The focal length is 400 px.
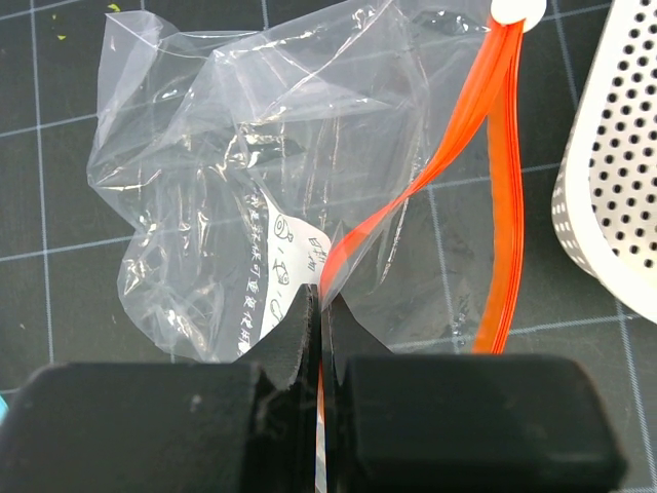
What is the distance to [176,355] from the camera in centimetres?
30.1

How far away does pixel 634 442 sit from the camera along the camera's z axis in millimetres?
256

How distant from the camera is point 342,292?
291 millimetres

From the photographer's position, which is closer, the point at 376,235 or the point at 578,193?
the point at 578,193

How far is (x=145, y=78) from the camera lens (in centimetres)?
32.6

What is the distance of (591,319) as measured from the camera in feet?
0.872

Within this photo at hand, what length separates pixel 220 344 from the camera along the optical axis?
29.1cm

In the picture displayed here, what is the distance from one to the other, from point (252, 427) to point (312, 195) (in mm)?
261

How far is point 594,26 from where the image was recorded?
0.283 m

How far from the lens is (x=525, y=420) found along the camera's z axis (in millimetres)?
31

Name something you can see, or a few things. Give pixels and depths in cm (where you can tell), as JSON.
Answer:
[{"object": "zipper", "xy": [491, 97]}, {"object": "zip-top bag", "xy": [205, 175], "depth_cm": 30.5}]

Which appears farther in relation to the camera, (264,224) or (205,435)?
(264,224)

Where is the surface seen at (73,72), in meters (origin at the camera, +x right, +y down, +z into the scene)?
(-0.217, -0.149, 0.338)

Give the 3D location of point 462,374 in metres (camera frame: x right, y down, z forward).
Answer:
(0.011, 0.011, 0.034)

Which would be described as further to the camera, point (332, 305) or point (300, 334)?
point (332, 305)

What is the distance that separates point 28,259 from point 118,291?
0.286 ft

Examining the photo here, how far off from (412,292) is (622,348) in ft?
0.462

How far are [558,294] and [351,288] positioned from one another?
140 mm
